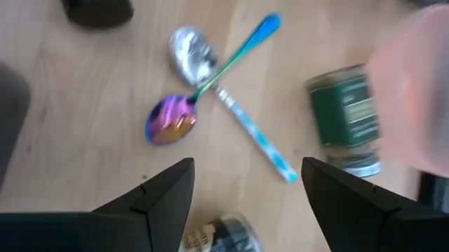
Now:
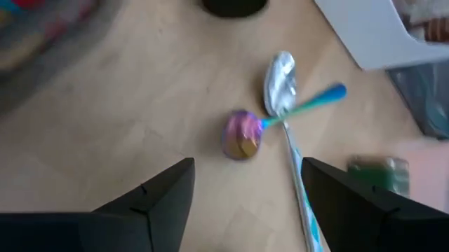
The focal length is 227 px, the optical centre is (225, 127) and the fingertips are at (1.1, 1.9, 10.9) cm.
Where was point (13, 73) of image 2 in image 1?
out of view
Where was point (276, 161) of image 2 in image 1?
[223, 120]
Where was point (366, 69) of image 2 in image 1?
out of view
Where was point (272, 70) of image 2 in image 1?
[174, 52]
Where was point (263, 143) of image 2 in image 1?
[201, 113]
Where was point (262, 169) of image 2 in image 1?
[210, 134]
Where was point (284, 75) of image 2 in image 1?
[188, 50]
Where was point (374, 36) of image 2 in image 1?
out of view
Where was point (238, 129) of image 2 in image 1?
[167, 117]
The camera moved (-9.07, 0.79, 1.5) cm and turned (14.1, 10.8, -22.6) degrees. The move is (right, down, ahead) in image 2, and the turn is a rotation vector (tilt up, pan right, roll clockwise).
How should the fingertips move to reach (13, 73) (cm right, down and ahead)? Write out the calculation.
Same point in image 1: out of view, so can't triangulate
Estimated depth ≈ 10.3 cm
Right of the camera = (x - centre x) × depth / focal length = (13 - 225) × 10.3 / 227 = -9.6 cm
Down from the camera = (y - centre y) × depth / focal length = (73 - 127) × 10.3 / 227 = -2.5 cm
Offset = (right, down, depth) - fingertips = (-9.6, -2.5, 10.3) - (1.1, 1.9, 10.9) = (-10.7, -4.4, -0.6) cm
Would closing now pinch that exact spot? no
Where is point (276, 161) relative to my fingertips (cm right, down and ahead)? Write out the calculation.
Same point in image 1: (223, 120)
Lens distortion: small
With the camera's turn undone = (223, 120) rotated by (-14.1, -10.8, 22.6) degrees = (172, 167)
Disparity in x = 172 - 276 = -104 px
Pixels from centre = 172 - 225 = -53 px
Depth = (focal length × move right - pixels from centre × move ahead) / disparity = (227 × (-9.07) - (-53) × 1.5) / (-104) = (-2058.89 - (-79.5)) / (-104) = -1979.39 / (-104) = 19.0 cm
Right of the camera = (x - centre x) × depth / focal length = (276 - 225) × 19.0 / 227 = 4.3 cm
Down from the camera = (y - centre y) × depth / focal length = (161 - 127) × 19.0 / 227 = 2.8 cm
Offset = (right, down, depth) - fingertips = (4.3, 2.8, 19.0) - (1.1, 1.9, 10.9) = (3.2, 0.9, 8.1) cm
Would closing now pinch that exact spot? no
